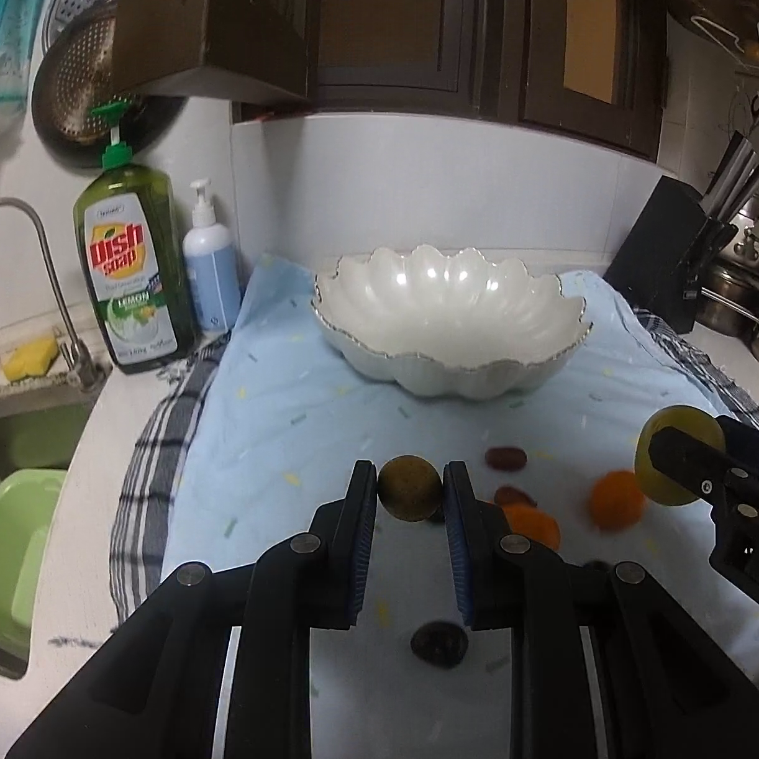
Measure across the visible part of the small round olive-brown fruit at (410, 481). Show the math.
Actual size ≈ 2.3 cm
Endpoints: (410, 522), (411, 455)
Size in the image = sqrt((411 - 410)^2 + (522 - 455)^2) = 67 px
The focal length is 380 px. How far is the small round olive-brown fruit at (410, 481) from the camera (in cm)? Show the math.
Depth = focal length * actual size / size in the image = 380 * 2.3 / 67 = 13.0 cm
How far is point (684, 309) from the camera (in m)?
0.477
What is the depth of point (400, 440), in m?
0.301
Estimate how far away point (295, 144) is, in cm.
37.9
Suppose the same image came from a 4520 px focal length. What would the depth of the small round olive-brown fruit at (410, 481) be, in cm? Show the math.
Depth = focal length * actual size / size in the image = 4520 * 2.3 / 67 = 155.2 cm
